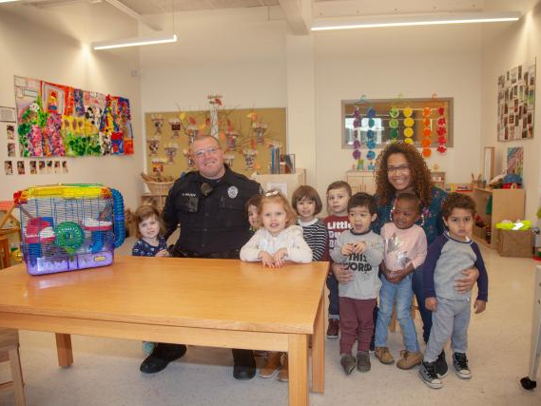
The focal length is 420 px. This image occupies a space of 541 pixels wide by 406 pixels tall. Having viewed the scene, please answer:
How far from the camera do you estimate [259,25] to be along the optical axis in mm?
6951

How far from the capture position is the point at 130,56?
7100mm

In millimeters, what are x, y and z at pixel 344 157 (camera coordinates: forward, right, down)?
(6998, 1244, -765)

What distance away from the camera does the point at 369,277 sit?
232 centimetres

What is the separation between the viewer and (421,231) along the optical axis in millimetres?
2299

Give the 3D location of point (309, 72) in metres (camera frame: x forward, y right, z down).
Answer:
(6.67, 0.62, -2.08)

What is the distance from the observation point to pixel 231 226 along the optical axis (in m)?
2.58

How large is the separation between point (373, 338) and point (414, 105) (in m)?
5.10

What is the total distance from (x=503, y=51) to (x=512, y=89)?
67 cm

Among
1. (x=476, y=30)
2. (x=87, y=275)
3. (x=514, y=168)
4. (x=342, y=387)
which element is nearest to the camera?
(x=87, y=275)

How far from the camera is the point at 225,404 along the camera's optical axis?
2103 mm

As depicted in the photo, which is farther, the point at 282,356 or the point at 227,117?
the point at 227,117

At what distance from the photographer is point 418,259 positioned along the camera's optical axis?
2.26 metres

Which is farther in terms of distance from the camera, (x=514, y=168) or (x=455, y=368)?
(x=514, y=168)

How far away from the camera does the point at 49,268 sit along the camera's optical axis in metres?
1.87

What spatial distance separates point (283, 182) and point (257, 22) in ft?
11.6

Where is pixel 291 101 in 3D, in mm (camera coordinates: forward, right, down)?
(6756, 339, -1641)

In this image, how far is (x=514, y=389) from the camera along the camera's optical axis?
2127mm

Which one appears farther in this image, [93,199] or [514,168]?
[514,168]

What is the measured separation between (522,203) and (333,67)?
3.52m

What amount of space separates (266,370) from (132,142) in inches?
224

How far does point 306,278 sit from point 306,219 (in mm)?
844

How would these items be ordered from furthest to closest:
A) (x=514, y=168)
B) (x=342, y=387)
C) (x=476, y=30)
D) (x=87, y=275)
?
(x=476, y=30) → (x=514, y=168) → (x=342, y=387) → (x=87, y=275)
